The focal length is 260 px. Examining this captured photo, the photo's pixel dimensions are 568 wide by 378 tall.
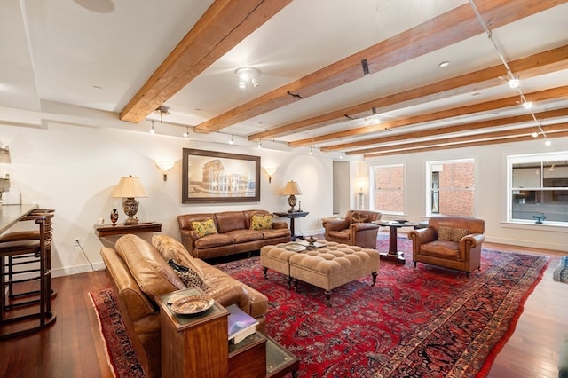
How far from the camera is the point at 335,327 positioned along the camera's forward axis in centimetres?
246

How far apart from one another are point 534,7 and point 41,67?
420 centimetres

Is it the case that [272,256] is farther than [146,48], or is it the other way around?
[272,256]

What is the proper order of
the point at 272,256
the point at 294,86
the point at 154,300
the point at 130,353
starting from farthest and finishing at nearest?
the point at 272,256 → the point at 294,86 → the point at 130,353 → the point at 154,300

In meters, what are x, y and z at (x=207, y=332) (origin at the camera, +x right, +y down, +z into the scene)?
(-0.37, 0.70, 1.26)

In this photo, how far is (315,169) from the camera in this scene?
302 inches

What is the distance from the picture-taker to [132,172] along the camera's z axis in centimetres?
457

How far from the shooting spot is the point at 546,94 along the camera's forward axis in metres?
3.25

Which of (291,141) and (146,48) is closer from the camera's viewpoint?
(146,48)

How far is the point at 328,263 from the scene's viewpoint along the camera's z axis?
2996mm

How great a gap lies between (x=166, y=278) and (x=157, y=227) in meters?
3.07

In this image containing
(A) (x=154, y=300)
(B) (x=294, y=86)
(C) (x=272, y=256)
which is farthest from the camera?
(C) (x=272, y=256)

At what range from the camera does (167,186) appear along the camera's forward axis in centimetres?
496

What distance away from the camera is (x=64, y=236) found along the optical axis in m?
3.99

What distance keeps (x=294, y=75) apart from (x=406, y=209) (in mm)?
6521

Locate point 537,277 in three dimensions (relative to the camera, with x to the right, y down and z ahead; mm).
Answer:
(3751, 1307, 3826)

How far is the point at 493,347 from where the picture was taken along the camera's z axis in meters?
2.16

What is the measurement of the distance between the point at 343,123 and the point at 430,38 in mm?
3141

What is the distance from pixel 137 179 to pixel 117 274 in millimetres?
2843

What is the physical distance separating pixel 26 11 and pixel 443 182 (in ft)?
27.8

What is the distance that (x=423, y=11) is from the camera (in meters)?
1.81

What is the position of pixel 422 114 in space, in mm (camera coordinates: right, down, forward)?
(2355, -1280, 4410)

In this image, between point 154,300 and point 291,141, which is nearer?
point 154,300
